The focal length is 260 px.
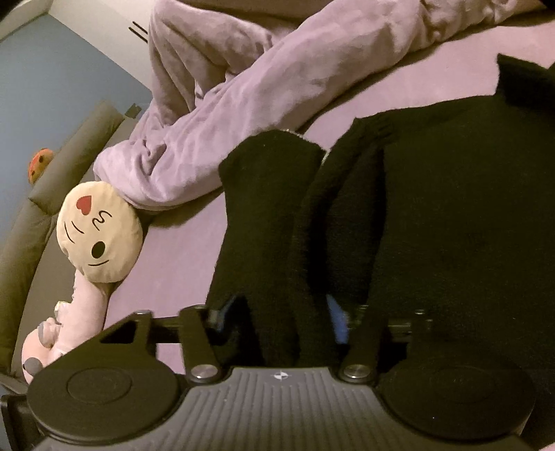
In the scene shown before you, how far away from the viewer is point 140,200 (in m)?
0.505

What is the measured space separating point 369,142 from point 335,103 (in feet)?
0.657

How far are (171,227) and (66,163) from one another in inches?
44.38

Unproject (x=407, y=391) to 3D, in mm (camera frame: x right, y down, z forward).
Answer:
(29, 36, 47)

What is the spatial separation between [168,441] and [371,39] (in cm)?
40.4

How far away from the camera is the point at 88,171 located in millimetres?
1160

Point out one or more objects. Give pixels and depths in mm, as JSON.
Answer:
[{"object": "rumpled lilac blanket", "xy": [243, 104], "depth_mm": 362}, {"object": "grey padded rail", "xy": [69, 156], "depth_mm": 1057}]

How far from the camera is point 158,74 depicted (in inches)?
23.06

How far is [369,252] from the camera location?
14.6 cm

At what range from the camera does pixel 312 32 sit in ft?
0.957

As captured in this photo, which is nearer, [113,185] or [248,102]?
[248,102]

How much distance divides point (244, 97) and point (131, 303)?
0.489 m

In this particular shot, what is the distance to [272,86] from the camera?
33.4 centimetres

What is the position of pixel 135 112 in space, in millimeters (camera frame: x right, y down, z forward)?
(-1130, -955, 1655)

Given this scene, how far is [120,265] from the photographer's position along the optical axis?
597mm

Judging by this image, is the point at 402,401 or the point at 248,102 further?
the point at 248,102

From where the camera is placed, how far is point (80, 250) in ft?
1.800

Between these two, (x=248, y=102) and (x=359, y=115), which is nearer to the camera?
(x=359, y=115)
